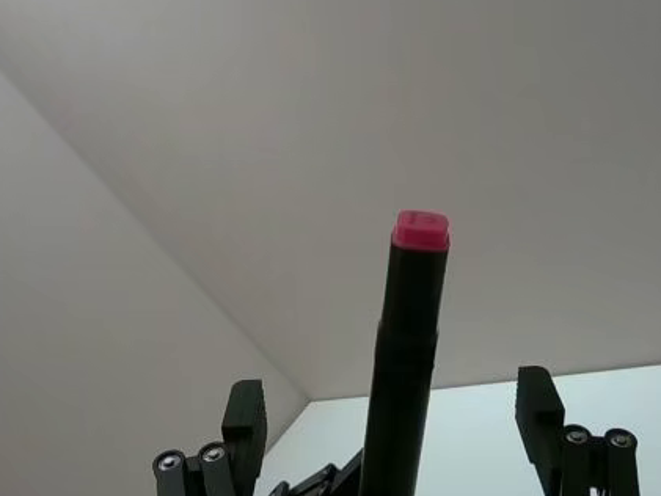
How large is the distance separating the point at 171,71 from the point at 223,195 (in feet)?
0.49

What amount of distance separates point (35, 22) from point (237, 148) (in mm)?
284

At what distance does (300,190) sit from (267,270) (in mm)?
178

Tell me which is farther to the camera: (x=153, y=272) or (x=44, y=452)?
(x=153, y=272)

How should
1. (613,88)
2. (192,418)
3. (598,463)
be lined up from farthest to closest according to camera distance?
(192,418) > (613,88) > (598,463)

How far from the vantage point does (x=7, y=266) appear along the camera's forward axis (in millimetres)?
741

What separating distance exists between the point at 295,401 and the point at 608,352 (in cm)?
53.5

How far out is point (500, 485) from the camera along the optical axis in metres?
0.47

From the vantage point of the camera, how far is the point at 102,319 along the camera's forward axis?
2.588ft

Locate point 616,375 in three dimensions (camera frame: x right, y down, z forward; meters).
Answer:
(0.214, 0.096, 0.453)

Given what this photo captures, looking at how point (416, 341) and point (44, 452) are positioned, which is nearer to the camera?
point (416, 341)

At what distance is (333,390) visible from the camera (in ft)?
2.75

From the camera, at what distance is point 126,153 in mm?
752

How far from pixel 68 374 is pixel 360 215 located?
16.86 inches

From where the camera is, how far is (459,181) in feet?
1.44

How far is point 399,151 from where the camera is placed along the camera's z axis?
456 mm

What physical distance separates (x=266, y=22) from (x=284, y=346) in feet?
1.60

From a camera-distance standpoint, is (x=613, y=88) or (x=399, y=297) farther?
(x=613, y=88)

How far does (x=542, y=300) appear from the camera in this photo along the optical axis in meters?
0.47

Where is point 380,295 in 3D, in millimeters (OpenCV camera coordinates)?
(50, 47, 610)

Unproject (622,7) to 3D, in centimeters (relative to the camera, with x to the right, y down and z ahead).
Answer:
(14.2, -11.8, 28.4)

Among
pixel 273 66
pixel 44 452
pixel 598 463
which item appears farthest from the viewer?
pixel 44 452

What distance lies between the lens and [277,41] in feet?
1.49
